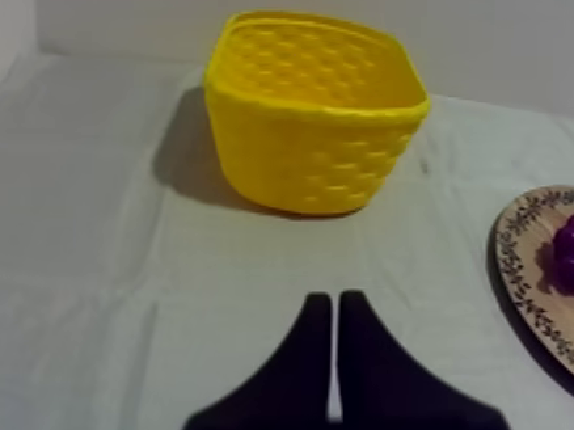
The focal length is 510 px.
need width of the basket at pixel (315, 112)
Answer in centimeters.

roughly 17.4 centimeters

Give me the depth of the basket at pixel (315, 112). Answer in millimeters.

roughly 375 millimeters

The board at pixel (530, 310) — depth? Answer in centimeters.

roughly 38.7 centimeters

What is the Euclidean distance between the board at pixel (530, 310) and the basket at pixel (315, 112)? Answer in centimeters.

roughly 23.6 centimeters

